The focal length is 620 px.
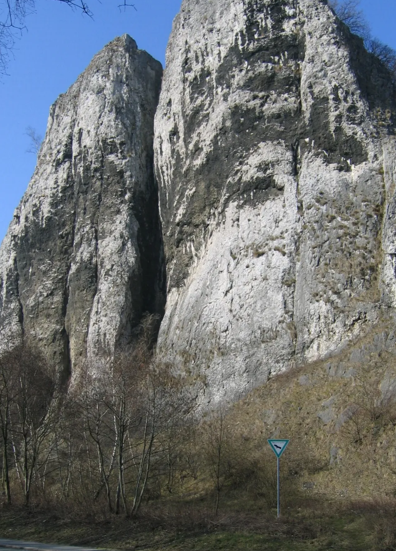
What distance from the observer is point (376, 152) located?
2824 cm

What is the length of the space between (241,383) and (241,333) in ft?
8.04

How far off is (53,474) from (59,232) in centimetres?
1679

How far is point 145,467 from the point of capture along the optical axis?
23724 millimetres

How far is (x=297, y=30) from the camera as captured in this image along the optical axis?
107 feet

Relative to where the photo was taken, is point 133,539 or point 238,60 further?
point 238,60

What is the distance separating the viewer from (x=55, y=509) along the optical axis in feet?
63.2

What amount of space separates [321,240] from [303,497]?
12315 mm

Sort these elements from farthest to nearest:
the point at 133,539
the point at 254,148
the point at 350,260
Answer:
the point at 254,148 > the point at 350,260 > the point at 133,539

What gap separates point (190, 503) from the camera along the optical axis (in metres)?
21.9

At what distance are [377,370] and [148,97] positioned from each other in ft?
88.3

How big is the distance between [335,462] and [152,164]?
83.2 ft

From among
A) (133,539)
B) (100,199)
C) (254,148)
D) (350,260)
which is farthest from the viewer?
(100,199)

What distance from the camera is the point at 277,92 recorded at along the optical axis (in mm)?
32097

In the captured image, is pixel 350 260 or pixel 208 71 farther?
pixel 208 71

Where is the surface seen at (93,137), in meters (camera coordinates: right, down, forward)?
(-7.04, -9.28, 41.48)

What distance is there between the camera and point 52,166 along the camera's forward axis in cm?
4398

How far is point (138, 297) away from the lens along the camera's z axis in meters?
37.4

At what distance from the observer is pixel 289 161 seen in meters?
30.5

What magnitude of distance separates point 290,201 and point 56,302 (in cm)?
1857

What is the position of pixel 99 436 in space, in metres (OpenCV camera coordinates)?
(-3.57, 5.83, 22.65)

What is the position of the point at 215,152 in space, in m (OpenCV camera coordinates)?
(0.98, -6.76, 33.91)

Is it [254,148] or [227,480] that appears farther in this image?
[254,148]
